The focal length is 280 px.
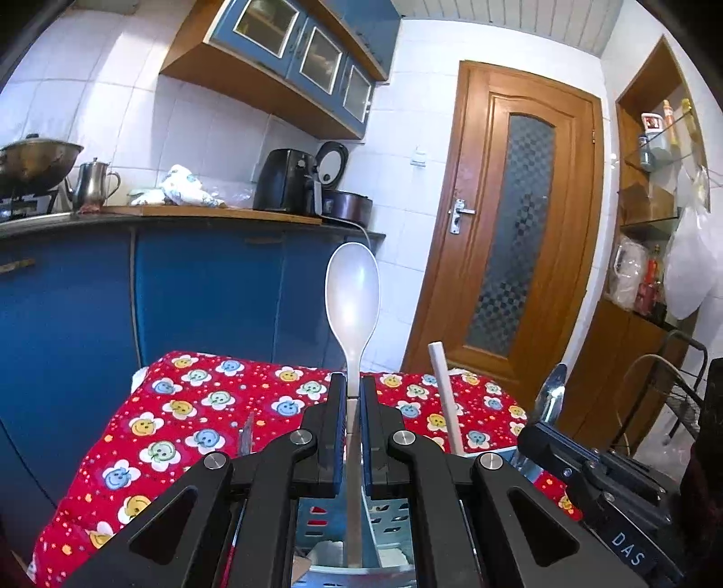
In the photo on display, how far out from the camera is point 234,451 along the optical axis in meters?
0.230

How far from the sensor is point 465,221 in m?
1.255

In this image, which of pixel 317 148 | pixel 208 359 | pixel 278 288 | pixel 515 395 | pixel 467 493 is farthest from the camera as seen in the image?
pixel 317 148

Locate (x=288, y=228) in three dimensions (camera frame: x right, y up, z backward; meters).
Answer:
(-0.197, 0.239, -0.780)

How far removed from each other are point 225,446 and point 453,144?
4.956 ft

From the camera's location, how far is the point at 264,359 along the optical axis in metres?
0.866

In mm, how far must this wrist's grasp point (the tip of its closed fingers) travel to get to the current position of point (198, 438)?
210

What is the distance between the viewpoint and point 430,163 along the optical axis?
1279 millimetres

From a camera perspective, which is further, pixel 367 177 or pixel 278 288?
pixel 367 177

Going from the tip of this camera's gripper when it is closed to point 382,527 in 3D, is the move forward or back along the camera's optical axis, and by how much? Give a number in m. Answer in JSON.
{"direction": "forward", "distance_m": 0.031}

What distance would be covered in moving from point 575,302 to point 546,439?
142.1cm

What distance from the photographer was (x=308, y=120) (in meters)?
1.147

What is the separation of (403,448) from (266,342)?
0.838 meters

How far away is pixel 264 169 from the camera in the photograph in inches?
40.05

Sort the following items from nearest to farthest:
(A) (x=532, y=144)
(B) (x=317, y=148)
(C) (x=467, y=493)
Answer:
(C) (x=467, y=493), (A) (x=532, y=144), (B) (x=317, y=148)

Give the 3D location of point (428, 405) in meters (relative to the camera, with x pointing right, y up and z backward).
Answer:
(0.104, -0.136, -0.373)

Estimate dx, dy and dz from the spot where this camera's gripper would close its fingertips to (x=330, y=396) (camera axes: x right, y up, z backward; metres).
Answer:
(-0.009, 0.002, 0.028)

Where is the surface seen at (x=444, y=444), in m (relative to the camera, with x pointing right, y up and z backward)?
(0.107, -0.161, -0.294)

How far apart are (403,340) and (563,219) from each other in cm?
110.4

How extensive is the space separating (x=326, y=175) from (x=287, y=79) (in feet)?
2.099

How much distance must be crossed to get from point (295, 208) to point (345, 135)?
660mm

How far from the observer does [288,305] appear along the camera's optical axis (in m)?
0.909

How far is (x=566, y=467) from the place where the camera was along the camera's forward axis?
3.54 inches

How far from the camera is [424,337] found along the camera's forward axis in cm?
145.5

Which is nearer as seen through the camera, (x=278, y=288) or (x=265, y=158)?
(x=278, y=288)

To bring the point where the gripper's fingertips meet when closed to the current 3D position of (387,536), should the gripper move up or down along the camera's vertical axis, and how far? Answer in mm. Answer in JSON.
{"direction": "down", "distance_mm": 145}
